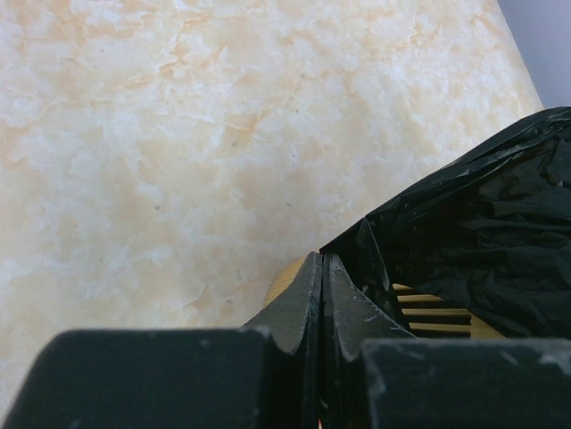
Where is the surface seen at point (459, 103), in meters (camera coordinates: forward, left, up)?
(0.546, -0.258, 0.165)

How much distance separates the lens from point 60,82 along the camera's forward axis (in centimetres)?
35.9

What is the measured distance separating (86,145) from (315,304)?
1.068 feet

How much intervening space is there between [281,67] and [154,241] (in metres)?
0.24

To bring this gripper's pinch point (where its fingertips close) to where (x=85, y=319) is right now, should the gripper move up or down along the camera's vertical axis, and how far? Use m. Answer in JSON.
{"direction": "down", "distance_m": 0.065}

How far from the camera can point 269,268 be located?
1.279 ft

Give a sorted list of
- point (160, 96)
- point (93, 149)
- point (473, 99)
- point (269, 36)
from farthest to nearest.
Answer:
point (473, 99) → point (269, 36) → point (160, 96) → point (93, 149)

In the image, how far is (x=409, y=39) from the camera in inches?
21.08

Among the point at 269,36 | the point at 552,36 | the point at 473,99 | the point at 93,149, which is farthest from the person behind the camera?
the point at 552,36

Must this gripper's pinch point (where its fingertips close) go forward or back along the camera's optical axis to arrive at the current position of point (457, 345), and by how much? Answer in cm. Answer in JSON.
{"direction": "back", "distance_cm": 11.6}

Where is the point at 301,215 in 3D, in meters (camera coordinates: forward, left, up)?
(0.415, -0.018, -0.001)

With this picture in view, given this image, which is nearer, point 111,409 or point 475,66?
point 111,409

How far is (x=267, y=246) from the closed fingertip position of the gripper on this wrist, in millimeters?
248

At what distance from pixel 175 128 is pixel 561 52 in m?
0.68

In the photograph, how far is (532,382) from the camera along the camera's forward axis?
3.0cm

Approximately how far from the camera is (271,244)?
396 mm

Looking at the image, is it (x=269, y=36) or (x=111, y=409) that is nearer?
(x=111, y=409)

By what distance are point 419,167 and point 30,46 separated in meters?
0.43

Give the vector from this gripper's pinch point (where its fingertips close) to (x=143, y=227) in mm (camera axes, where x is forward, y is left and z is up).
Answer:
(208, 140, 8)

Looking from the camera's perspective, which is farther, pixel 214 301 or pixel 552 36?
pixel 552 36

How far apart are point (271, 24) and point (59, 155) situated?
0.882 ft

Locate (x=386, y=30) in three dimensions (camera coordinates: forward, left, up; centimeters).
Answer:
(52.3, -14.1, 25.5)

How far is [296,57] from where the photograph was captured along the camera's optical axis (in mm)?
457

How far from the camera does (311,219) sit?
0.42 meters

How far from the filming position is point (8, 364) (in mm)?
303

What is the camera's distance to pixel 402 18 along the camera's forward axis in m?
0.54

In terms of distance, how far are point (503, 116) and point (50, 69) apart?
0.59 meters
